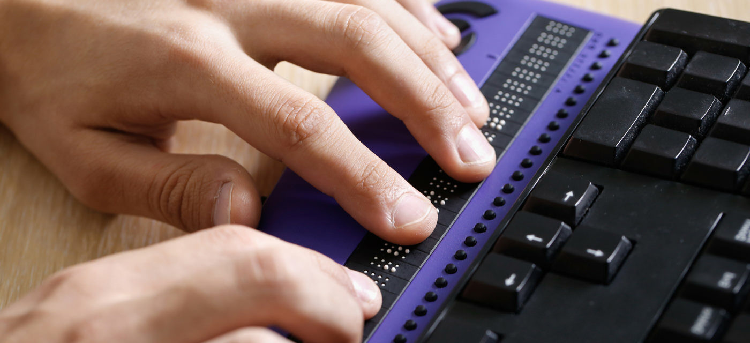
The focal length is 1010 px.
How far away does the keyboard key located at (613, 121) sit from the point where this was shot? Tell me briefly. Answer: 0.302m.
Tell me whether the spot at pixel (515, 123) is closer to the camera than the arrow key located at (502, 283). Answer: no
Based on this photo, what's the distance between the keyboard key located at (613, 121) and the arrow key located at (502, 283)? Tell me briefly. Answer: ~0.066m
Say the depth of the spot at pixel (668, 187). Tell me briefly. Answer: Depth: 0.287m.
i need the depth for the spot at pixel (621, 171)
Tell me briefly. Answer: Maybe 0.294m.
What is the distance between the camera and the spot at pixel (29, 99)? Tell me briefly. Answer: That's 0.366m.
